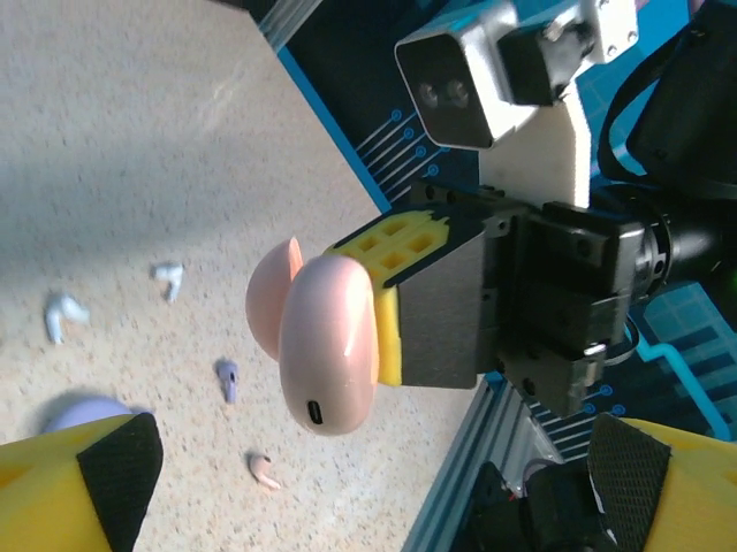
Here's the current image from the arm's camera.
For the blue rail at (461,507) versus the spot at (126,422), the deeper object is the blue rail at (461,507).
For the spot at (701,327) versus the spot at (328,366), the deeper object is the spot at (701,327).
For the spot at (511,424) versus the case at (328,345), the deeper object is the spot at (511,424).
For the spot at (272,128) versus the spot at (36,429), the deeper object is the spot at (272,128).
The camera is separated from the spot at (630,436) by 8.0 cm.
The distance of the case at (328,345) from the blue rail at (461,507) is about 47.7 cm.
